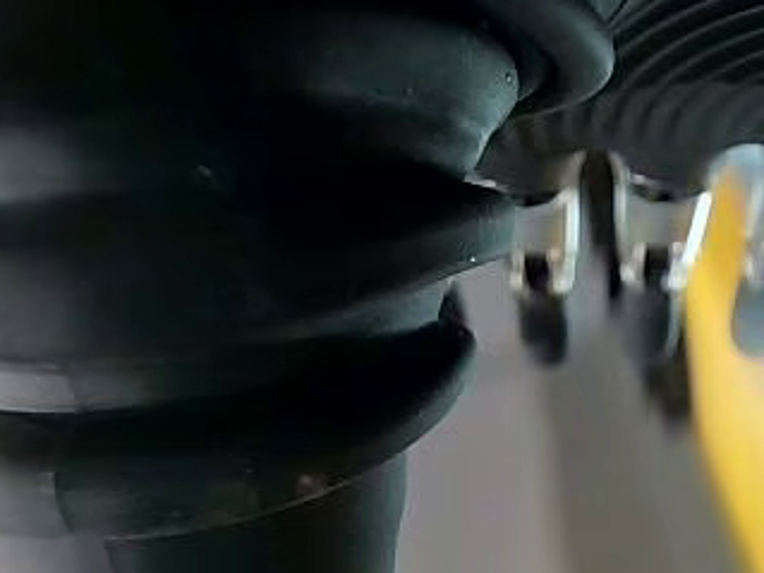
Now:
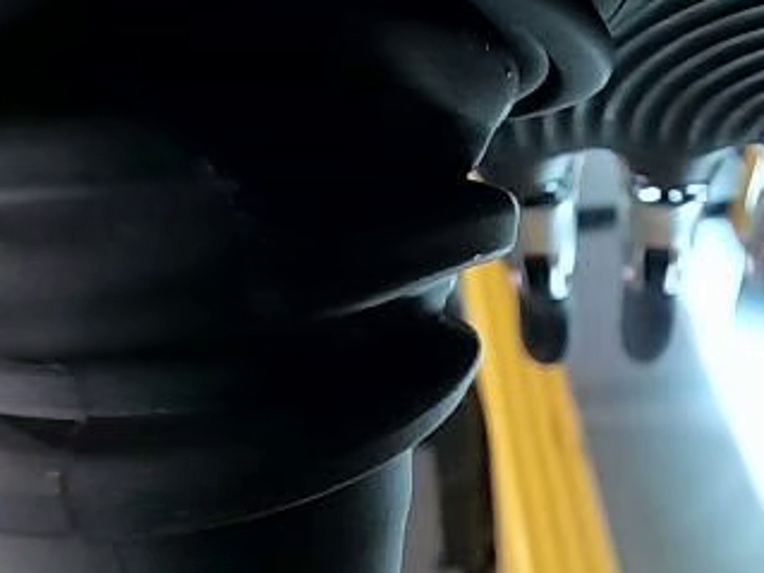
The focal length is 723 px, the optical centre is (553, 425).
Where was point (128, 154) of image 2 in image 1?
on the gripper
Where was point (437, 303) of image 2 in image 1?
on the gripper
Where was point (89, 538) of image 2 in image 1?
on the gripper
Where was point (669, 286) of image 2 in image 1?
on the gripper
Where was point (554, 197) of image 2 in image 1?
on the gripper
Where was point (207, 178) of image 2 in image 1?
on the gripper
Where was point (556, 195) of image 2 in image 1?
on the gripper
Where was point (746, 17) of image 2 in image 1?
on the gripper
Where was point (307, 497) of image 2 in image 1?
on the gripper
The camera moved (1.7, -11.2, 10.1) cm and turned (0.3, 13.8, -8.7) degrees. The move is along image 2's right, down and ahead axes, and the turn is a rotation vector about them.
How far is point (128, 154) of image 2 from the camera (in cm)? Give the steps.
Same point in image 1: it moves with the camera, so can't triangulate
Estimated depth ≈ 4.6 cm
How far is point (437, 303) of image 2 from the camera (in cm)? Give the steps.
Same point in image 1: it moves with the camera, so can't triangulate
Estimated depth ≈ 7.0 cm
